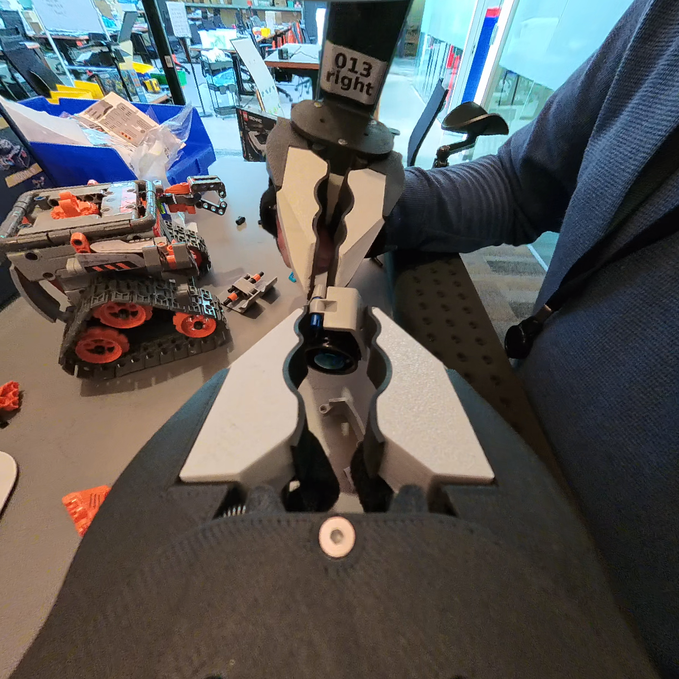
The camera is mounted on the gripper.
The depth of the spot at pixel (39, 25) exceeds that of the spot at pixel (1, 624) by 349.5 cm.
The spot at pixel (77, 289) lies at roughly 22.7 cm from the camera.
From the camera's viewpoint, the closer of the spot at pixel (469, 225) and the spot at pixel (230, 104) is the spot at pixel (469, 225).
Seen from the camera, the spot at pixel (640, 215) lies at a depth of 16.2 cm.
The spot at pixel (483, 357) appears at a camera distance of 25.9 cm.
